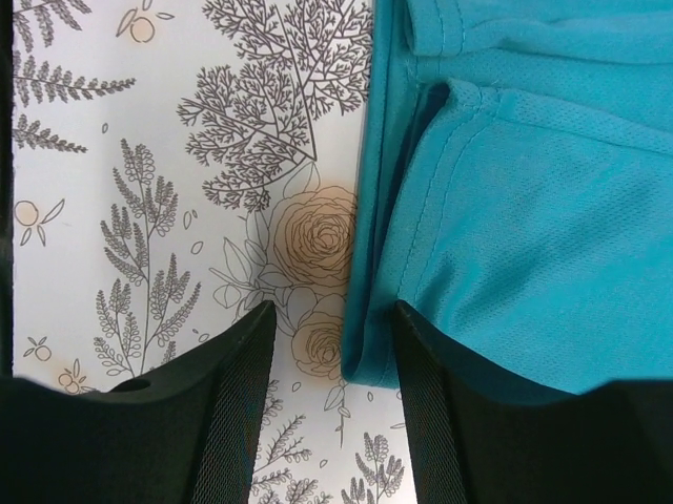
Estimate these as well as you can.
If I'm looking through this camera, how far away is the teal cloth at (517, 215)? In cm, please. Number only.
14.6
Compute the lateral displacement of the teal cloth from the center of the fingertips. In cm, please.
right 6.5
